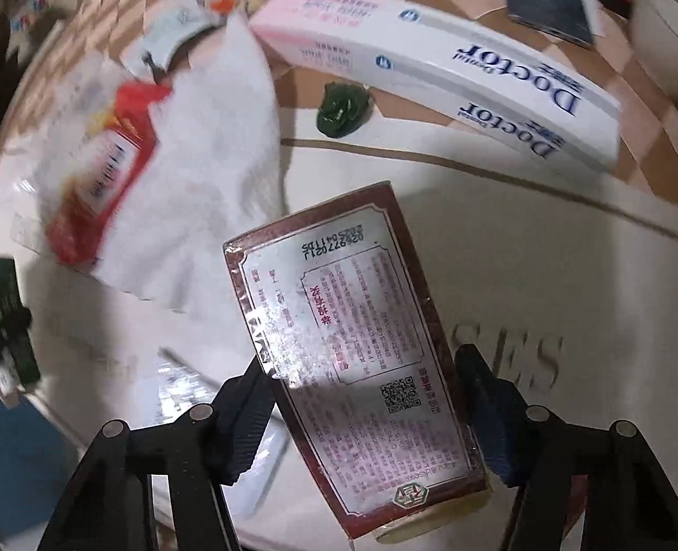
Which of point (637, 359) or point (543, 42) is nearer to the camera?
point (637, 359)

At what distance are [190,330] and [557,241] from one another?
6.26 inches

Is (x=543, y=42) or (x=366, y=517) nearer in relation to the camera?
(x=366, y=517)

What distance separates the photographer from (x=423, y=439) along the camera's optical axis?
0.320 ft

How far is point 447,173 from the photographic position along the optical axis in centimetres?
12.4

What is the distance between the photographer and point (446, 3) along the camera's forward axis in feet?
0.426

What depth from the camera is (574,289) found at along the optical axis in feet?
0.361

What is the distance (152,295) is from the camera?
0.429 ft

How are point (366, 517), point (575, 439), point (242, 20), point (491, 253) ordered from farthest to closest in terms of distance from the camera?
point (242, 20) → point (491, 253) → point (366, 517) → point (575, 439)

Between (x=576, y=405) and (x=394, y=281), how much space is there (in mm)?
99

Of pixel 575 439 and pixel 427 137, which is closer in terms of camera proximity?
pixel 575 439

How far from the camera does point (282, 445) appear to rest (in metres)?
0.117

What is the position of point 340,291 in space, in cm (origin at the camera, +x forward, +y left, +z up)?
(10.0, 0.0, -0.5)

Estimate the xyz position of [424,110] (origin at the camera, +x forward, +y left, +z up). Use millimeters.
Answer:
(132, -38, 76)

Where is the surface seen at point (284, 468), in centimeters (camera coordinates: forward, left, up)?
(11.4, 2.4, -7.8)

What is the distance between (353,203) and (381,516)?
0.366 ft

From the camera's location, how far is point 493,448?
0.074 metres

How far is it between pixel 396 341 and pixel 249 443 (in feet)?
0.179

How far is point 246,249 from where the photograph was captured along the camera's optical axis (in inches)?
3.94

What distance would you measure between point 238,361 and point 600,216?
16.9cm

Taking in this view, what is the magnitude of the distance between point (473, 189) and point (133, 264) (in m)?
0.158

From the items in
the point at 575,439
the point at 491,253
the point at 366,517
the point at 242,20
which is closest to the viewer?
the point at 575,439

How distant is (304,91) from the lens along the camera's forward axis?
140 mm
